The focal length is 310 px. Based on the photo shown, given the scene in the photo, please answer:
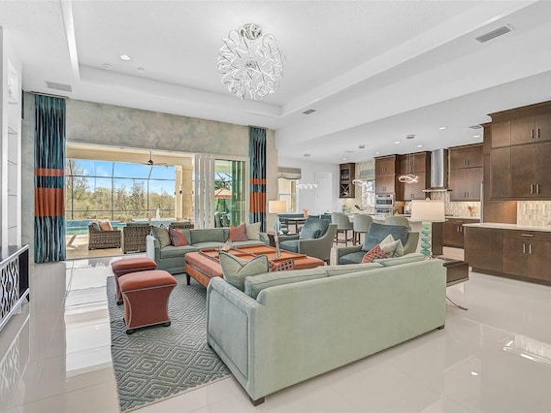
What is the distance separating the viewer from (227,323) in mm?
2268

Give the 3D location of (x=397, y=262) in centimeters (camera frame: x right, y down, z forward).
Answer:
(113, 52, 288)

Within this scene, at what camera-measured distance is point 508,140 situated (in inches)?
215

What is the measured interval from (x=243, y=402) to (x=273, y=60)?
12.0ft

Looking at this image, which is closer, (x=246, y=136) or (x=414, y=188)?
(x=246, y=136)

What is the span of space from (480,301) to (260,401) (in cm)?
346

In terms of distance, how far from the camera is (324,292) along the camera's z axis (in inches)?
87.0

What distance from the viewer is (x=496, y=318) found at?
347 centimetres

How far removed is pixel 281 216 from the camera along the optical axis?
10899 mm

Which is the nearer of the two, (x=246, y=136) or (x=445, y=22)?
(x=445, y=22)

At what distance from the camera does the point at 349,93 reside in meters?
5.71

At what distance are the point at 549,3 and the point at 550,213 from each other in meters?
3.64

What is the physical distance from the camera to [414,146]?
8907 millimetres

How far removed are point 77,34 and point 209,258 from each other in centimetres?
362

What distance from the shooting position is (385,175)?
10.5 meters

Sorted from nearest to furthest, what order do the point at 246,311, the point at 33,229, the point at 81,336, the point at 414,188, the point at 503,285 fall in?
the point at 246,311
the point at 81,336
the point at 503,285
the point at 33,229
the point at 414,188

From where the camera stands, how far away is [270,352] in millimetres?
1959

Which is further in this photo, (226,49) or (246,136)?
(246,136)

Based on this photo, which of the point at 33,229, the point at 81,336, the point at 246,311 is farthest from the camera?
the point at 33,229

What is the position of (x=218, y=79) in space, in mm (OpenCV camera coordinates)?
(-1078, -2394, 5762)

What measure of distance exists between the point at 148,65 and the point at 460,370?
5.83m

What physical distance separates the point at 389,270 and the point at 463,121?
4921mm

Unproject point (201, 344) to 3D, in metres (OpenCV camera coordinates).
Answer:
(-0.67, 1.24, 2.73)
